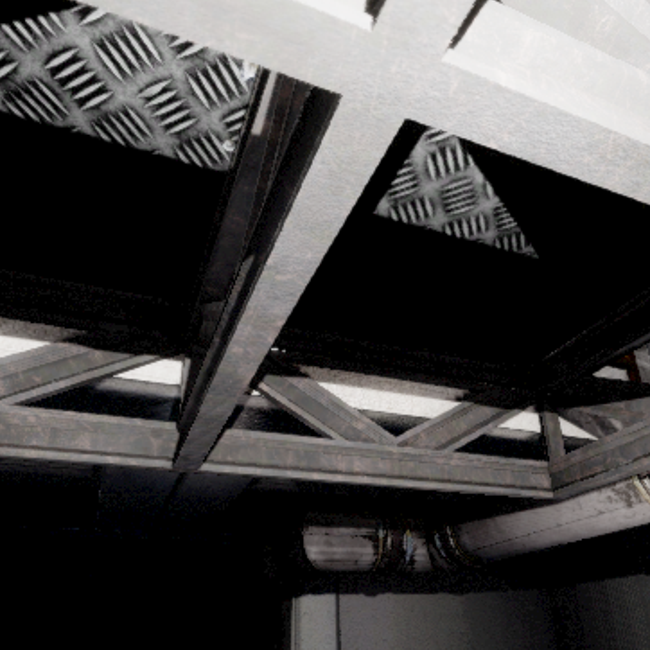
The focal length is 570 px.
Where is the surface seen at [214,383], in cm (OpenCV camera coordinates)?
(-31, 18, 168)

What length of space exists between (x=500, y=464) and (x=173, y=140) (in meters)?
2.20

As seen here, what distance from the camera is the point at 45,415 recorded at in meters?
2.33

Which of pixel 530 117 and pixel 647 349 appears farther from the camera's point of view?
pixel 647 349

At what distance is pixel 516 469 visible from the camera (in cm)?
302

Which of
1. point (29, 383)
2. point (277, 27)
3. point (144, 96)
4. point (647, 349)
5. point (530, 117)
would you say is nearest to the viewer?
point (277, 27)

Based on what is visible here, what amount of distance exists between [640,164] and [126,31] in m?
1.36

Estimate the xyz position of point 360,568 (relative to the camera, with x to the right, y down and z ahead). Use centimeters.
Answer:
(28, 190, 426)

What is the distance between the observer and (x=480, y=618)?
666 cm

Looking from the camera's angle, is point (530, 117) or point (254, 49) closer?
point (254, 49)

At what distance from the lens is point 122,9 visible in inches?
30.1

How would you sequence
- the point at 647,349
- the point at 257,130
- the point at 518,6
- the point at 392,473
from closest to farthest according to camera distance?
the point at 518,6 → the point at 257,130 → the point at 392,473 → the point at 647,349

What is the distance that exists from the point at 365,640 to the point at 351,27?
21.8 ft

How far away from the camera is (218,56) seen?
5.67ft

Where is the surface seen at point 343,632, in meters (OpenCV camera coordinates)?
(0.22, 3.46, 6.06)

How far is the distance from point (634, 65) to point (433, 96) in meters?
0.55

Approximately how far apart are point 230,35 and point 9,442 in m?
2.02

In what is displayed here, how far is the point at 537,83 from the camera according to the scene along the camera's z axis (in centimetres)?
96

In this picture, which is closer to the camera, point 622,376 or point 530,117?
point 530,117

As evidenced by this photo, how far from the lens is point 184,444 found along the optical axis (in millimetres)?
2131

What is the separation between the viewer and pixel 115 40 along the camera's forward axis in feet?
5.57

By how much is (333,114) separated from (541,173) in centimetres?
143

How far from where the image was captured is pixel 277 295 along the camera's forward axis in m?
1.29
